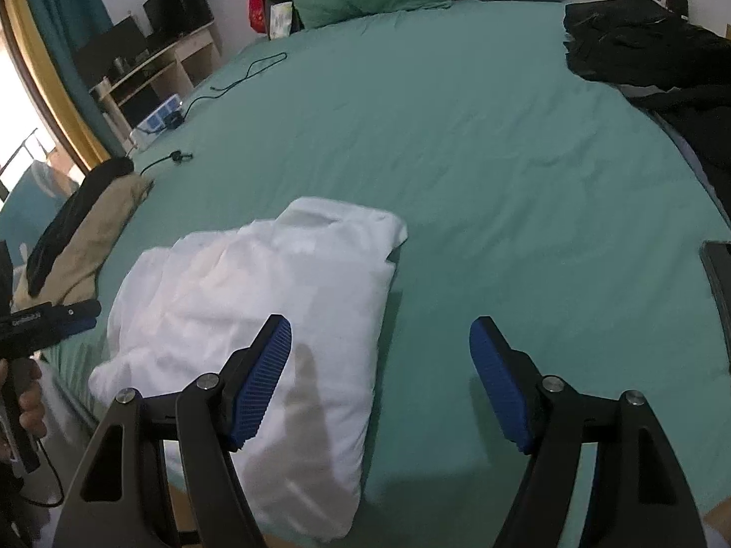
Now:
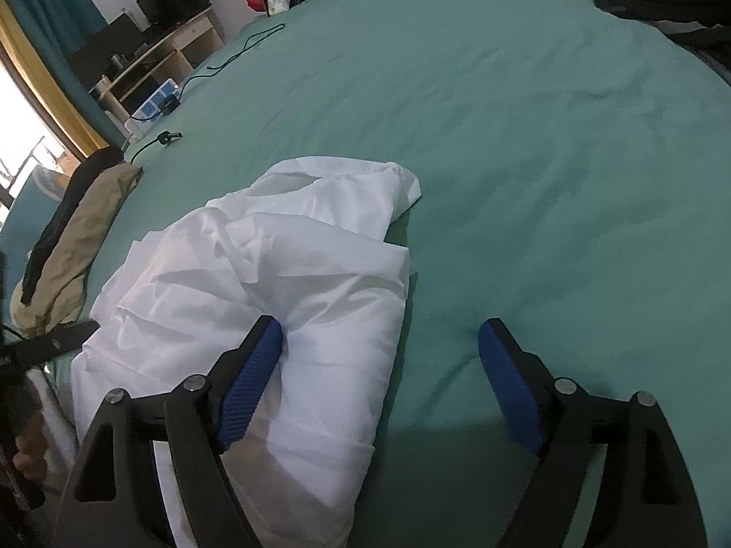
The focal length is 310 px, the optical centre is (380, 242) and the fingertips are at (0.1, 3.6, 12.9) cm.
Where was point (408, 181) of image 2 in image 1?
[399, 226]
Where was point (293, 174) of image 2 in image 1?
[313, 214]
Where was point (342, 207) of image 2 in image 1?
[356, 241]
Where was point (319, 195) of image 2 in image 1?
[338, 233]
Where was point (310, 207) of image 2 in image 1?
[333, 238]
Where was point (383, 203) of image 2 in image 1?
[384, 241]
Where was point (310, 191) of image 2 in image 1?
[331, 230]
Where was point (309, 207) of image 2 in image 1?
[331, 241]
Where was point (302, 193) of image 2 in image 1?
[325, 230]
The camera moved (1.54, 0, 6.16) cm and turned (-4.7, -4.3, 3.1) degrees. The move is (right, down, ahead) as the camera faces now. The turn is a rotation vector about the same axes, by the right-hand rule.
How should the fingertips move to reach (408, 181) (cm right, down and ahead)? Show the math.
Match in image 1: (399, 226)
Lens distortion: too large to triangulate
Depth: about 15.4 cm
Right of the camera = (x - centre x) * depth / focal length = (408 - 380) * 15.4 / 310 = 1.4 cm
Down from the camera = (y - centre y) * depth / focal length = (181 - 242) * 15.4 / 310 = -3.0 cm
Offset = (right, down, depth) - fingertips = (1.4, -3.0, 15.4) - (0.1, 3.6, 12.9) = (1.3, -6.6, 2.5) cm
Is that point where the fingertips would close? no
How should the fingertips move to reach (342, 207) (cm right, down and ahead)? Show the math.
Match in image 1: (356, 241)
Lens distortion: small
Without the rotation = (356, 241) rotated by (4.7, 4.3, -3.1) degrees = (379, 216)
Parallax in x = 379 - 342 = 37 px
Pixels from centre = 379 - 380 = -1 px
Depth = (focal length * move right - pixels from centre * move ahead) / parallax = (310 * 1.54 - (-1) * 6.16) / 37 = (477.4 - (-6.16)) / 37 = 483.56 / 37 = 13.1 cm
Right of the camera = (x - centre x) * depth / focal length = (342 - 380) * 13.1 / 310 = -1.6 cm
Down from the camera = (y - centre y) * depth / focal length = (207 - 242) * 13.1 / 310 = -1.5 cm
Offset = (right, down, depth) - fingertips = (-1.6, -1.5, 13.1) - (0.1, 3.6, 12.9) = (-1.7, -5.1, 0.2) cm
Is that point where the fingertips would close? no
